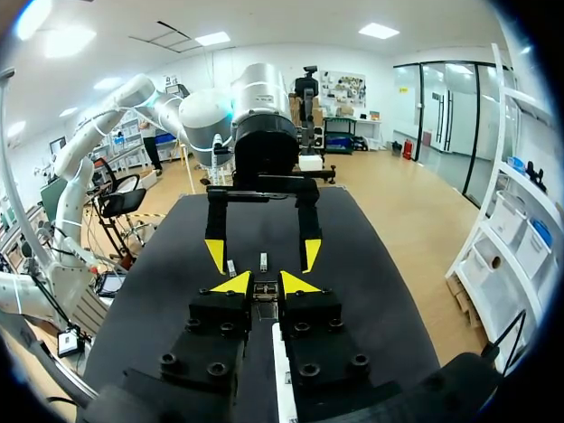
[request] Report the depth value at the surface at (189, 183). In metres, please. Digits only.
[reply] 2.70
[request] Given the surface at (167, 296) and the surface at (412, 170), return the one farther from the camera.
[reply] surface at (412, 170)
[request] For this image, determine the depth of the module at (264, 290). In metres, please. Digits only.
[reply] 0.11
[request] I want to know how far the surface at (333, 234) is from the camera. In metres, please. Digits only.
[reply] 0.50
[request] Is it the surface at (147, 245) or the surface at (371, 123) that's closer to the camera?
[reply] surface at (147, 245)
